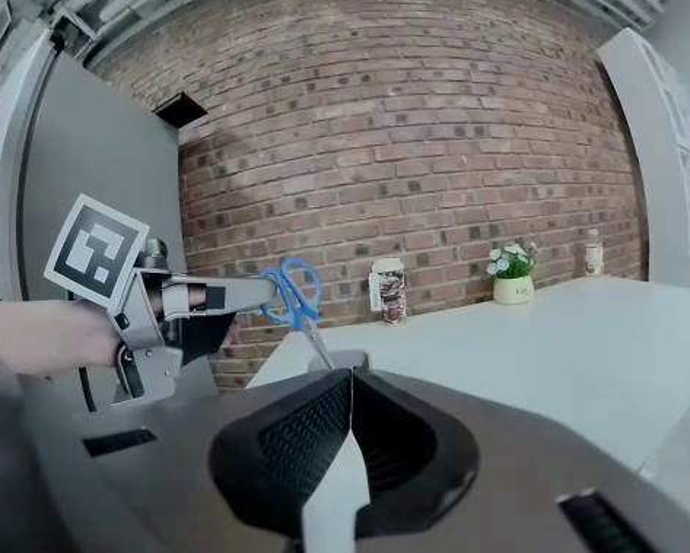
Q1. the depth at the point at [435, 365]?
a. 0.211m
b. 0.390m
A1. b. 0.390m

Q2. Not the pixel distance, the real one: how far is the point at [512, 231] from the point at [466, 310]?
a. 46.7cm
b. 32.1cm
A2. b. 32.1cm

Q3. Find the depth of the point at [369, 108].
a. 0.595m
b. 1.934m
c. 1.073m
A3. a. 0.595m

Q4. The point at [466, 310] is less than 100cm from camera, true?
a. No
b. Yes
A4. b. Yes

